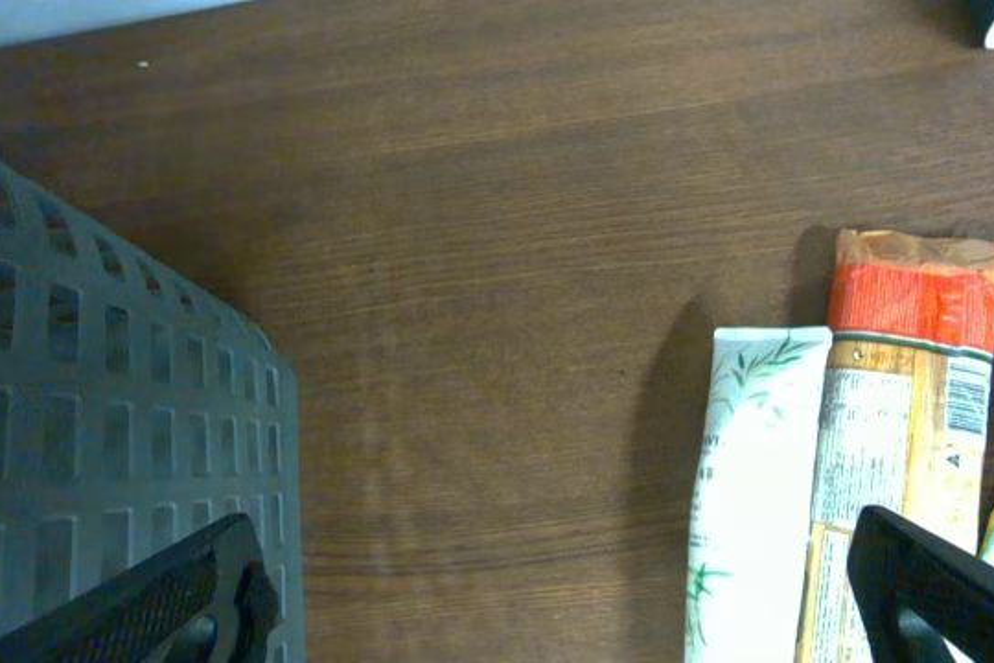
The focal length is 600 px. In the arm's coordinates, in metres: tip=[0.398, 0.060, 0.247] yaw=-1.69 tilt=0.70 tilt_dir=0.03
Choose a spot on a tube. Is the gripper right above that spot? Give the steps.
Tube: at (751, 494)
Spot straight below the gripper: (610, 496)
Offset right in the image ≈ 0.072 m
Offset up in the image ≈ 0.003 m
Image right, in the arm's axes = (cos(yaw), sin(yaw)) = (cos(-1.69), sin(-1.69)) = (-0.119, -0.993)
Image up, in the arm's axes = (-sin(yaw), cos(yaw)) = (0.993, -0.119)
Move = offset right × image right + offset up × image up = 0.072 × (-0.119, -0.993) + 0.003 × (0.993, -0.119) = (-0.006, -0.072) m
Target = tip + move = (0.398, 0.060) + (-0.006, -0.072) = (0.392, -0.012) m
Distance to move = √((-0.006)² + (-0.072)²) = 0.072 m
Lined up (within 0.02 m)? 0.072 ≥ 0.02, so no
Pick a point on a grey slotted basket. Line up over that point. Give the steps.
Grey slotted basket: at (135, 433)
Spot straight below the gripper: (610, 496)
Offset right in the image ≈ -0.165 m
Offset up in the image ≈ 0.024 m
Image right, in the arm's axes = (cos(yaw), sin(yaw)) = (cos(-1.69), sin(-1.69)) = (-0.119, -0.993)
Image up, in the arm's axes = (-sin(yaw), cos(yaw)) = (0.993, -0.119)
Move = offset right × image right + offset up × image up = -0.165 × (-0.119, -0.993) + 0.024 × (0.993, -0.119) = (0.043, 0.161) m
Target = tip + move = (0.398, 0.060) + (0.043, 0.161) = (0.441, 0.221) m
Distance to move = √(0.043² + 0.161²) = 0.167 m
Lined up already (within 0.02 m)? 0.167 ≥ 0.02, so no
